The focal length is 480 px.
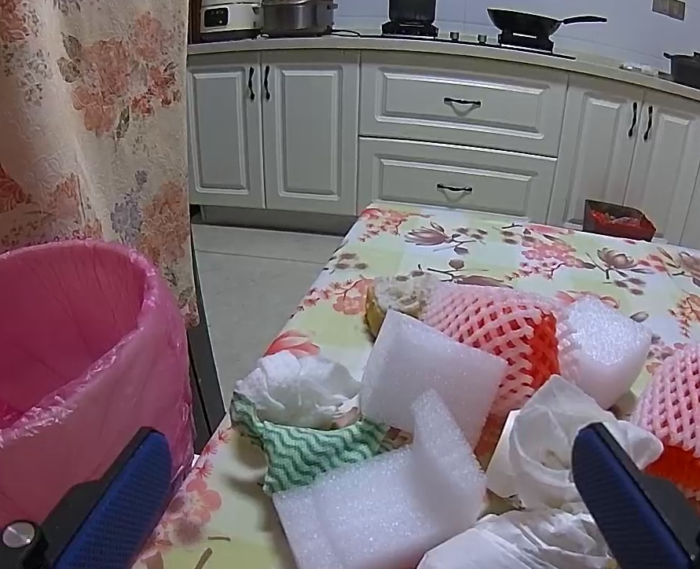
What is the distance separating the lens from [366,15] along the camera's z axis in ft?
6.503

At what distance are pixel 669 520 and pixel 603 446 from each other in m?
0.028

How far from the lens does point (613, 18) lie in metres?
1.714

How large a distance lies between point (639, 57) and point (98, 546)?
95.75 inches

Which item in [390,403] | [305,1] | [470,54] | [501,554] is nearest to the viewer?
[501,554]

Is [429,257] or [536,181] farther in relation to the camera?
[536,181]

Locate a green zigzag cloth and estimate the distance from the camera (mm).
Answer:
[313, 451], 229 mm

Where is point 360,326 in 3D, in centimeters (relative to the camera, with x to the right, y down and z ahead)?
(0.9, 3.3, 38.2)

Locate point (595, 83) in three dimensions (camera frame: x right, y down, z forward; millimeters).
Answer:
(851, -713, 1443)

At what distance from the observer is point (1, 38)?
0.909 ft

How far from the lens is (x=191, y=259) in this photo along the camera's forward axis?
706 mm

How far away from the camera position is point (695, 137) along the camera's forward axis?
1.411 metres

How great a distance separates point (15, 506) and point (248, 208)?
6.242 feet

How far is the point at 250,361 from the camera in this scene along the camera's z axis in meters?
1.295

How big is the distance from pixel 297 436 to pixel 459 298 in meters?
0.130

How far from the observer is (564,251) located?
50.6 cm

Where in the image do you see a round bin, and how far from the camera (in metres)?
(14, 376), 0.358 metres

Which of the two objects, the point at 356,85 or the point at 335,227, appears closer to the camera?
the point at 356,85

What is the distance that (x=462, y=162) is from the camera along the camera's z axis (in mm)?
1701
